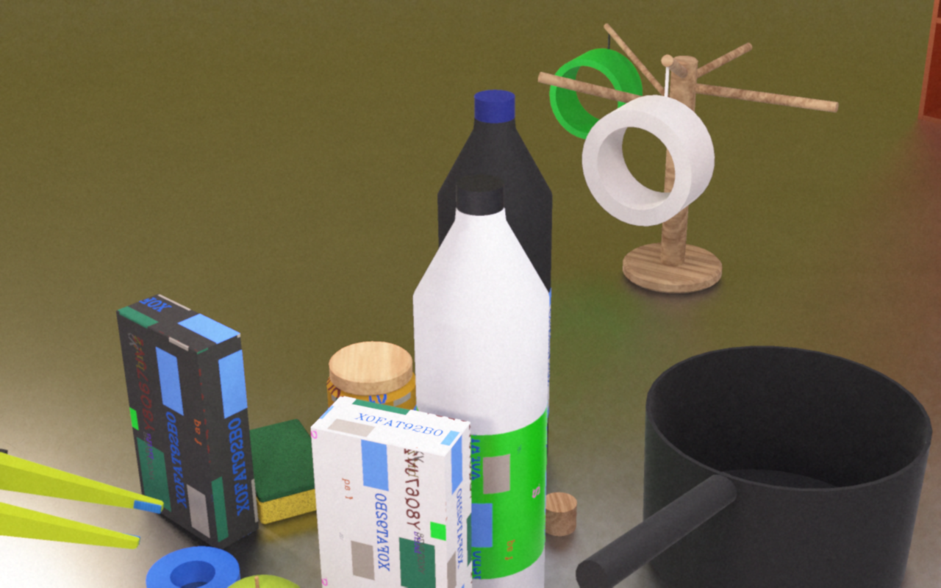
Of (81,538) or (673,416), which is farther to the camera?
(673,416)

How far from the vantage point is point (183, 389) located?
0.966 m

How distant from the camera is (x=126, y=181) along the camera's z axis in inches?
67.18

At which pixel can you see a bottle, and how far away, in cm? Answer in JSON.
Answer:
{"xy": [490, 378], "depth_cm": 84.6}

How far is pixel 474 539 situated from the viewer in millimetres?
901

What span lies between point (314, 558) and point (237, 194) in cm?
75.3

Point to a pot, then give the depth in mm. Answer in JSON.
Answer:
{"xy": [781, 444], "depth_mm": 1083}

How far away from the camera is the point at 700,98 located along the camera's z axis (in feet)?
6.514

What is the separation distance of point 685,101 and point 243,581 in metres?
0.707

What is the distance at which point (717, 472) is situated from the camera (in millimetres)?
894

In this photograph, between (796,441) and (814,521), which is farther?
(796,441)

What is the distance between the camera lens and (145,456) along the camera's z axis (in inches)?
40.95

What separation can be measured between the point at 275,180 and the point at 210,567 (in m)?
0.812

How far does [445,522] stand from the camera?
81.2cm

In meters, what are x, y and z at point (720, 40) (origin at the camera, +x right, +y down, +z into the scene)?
(0.421, -0.427, 2.268)

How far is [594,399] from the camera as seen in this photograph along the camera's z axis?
3.960ft

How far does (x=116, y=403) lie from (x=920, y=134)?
116.5 centimetres

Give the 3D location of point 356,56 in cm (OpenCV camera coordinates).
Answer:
(-18.7, -38.8, 220.2)

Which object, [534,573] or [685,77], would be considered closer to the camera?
[534,573]
